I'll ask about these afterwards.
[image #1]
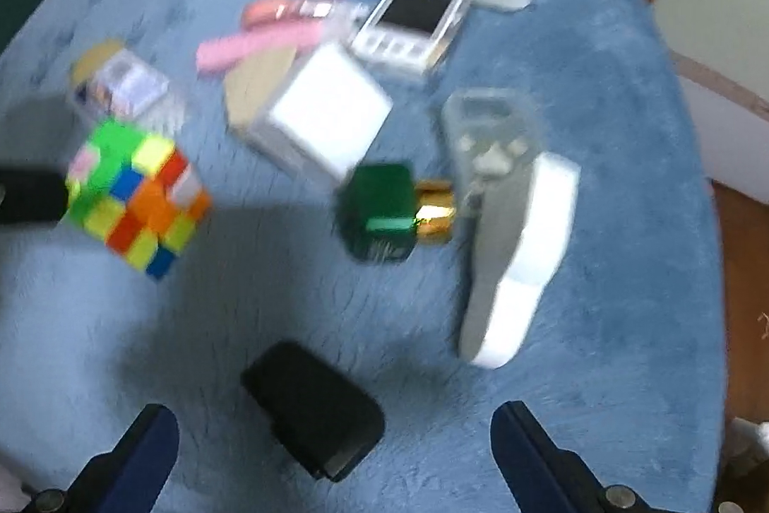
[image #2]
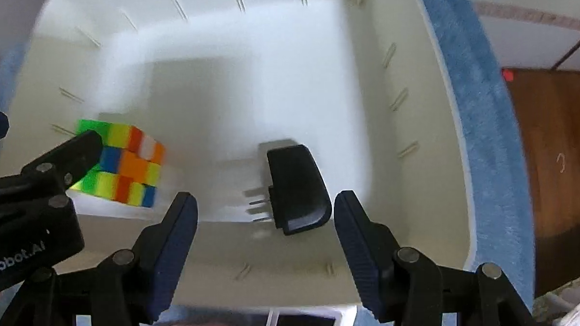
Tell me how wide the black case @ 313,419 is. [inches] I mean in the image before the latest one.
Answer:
1.4 inches
